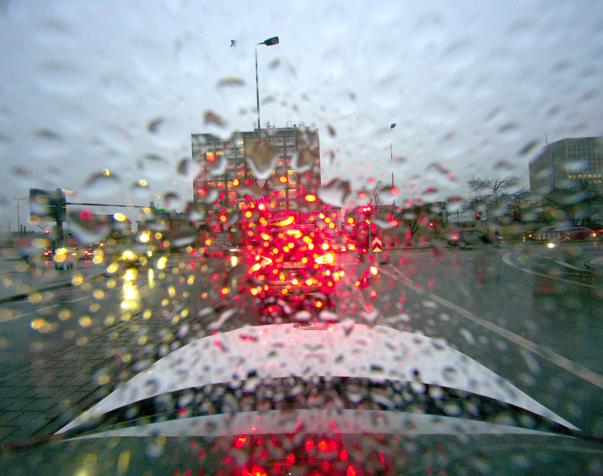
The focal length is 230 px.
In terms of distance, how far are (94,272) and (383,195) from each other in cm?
1717

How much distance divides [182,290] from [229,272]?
2.87 meters

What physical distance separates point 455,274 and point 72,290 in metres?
13.5

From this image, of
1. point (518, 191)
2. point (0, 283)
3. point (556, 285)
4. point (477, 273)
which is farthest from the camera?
point (518, 191)

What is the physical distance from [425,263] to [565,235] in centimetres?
2070

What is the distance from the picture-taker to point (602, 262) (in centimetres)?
900

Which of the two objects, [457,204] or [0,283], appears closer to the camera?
[0,283]

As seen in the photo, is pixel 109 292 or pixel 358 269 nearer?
pixel 109 292

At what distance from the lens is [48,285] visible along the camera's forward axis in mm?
9884

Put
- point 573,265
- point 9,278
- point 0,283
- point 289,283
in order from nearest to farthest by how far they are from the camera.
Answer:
point 289,283 → point 573,265 → point 0,283 → point 9,278

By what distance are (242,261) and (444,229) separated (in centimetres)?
5434

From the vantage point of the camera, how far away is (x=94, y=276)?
40.4ft

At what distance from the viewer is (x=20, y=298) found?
7.83 meters

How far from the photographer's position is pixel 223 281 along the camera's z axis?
7.58 m

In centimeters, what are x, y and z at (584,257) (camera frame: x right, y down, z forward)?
(1314, 91, 1042)

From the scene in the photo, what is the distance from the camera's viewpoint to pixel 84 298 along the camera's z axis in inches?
274

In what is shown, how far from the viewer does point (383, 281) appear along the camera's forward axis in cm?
1210

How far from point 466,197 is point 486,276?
1851 inches

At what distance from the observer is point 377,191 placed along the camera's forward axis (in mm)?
15083

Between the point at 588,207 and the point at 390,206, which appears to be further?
the point at 588,207

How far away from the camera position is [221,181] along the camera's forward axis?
12251 mm

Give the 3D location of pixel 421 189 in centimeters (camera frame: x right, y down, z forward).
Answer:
(599, -237, 1139)

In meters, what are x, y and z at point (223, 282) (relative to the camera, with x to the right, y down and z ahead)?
(-2.42, 1.36, 7.40)
